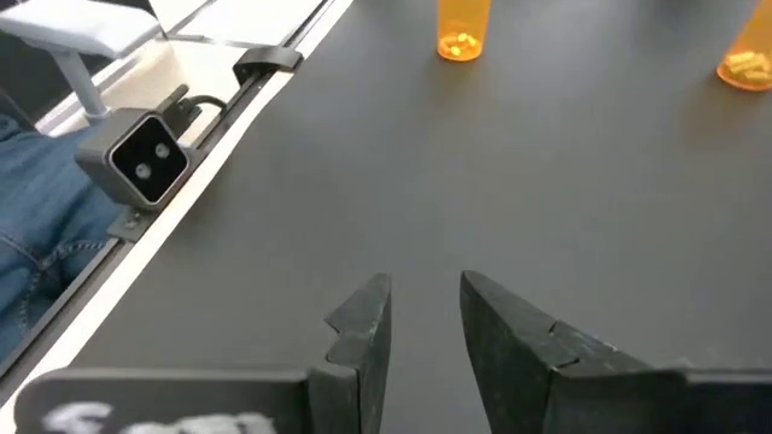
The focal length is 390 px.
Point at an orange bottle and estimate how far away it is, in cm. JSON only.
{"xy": [462, 34], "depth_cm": 31.4}
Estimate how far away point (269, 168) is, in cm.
26.6
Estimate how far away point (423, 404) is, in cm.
17.2
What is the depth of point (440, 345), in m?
0.19
